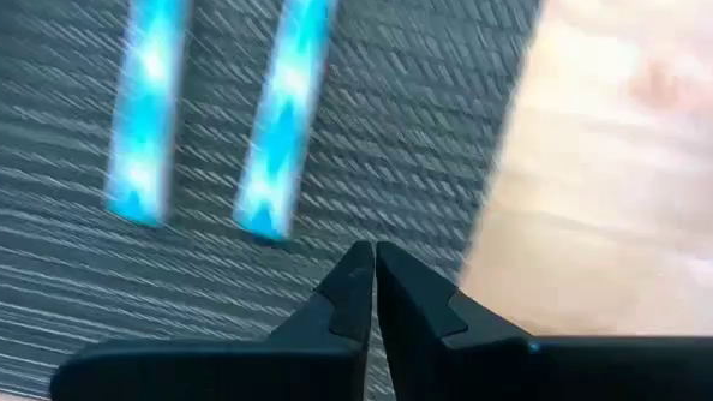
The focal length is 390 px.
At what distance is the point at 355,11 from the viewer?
126mm

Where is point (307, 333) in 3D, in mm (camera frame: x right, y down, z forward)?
(-7, 20, 60)

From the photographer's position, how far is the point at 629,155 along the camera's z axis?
0.455ft

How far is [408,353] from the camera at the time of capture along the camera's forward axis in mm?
73

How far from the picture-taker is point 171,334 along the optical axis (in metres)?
0.148

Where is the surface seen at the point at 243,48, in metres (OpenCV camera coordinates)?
(-0.038, -0.050, 0.127)

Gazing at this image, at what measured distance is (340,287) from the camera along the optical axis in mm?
76

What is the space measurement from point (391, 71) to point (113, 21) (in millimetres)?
94

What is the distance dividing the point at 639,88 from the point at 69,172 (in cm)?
20.2

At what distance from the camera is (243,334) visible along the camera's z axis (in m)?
0.148

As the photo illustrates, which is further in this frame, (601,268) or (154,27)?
(601,268)

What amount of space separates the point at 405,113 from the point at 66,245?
13.3 cm

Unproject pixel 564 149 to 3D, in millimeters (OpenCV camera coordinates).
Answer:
(73, -18, 139)

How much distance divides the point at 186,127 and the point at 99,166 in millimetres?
35

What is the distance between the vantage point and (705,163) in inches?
5.42

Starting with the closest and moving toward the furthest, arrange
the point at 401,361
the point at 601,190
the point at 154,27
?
1. the point at 401,361
2. the point at 154,27
3. the point at 601,190

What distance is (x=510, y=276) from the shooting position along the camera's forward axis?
14.9cm

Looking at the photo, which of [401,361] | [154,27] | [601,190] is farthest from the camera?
[601,190]

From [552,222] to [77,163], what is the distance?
173 mm

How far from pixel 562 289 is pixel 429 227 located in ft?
0.192

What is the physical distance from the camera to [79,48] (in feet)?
0.407

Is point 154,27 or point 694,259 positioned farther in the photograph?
point 694,259
